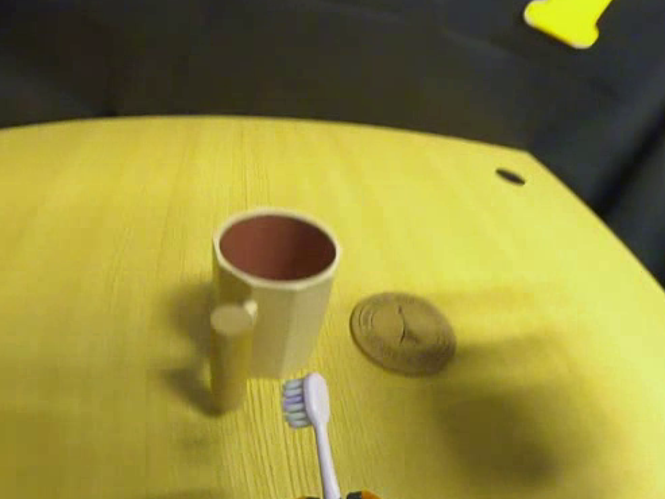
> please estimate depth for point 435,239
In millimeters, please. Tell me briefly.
From the viewpoint of this photo, point 435,239 is 455 mm away.
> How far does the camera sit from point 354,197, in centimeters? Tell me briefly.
Relative to the camera, point 354,197 sits at a depth of 49.4 cm.
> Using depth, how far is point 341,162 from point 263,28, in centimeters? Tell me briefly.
Point 263,28 lies at a distance from point 341,162 of about 23.4 cm.
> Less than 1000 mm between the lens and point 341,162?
yes
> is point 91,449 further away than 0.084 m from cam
yes
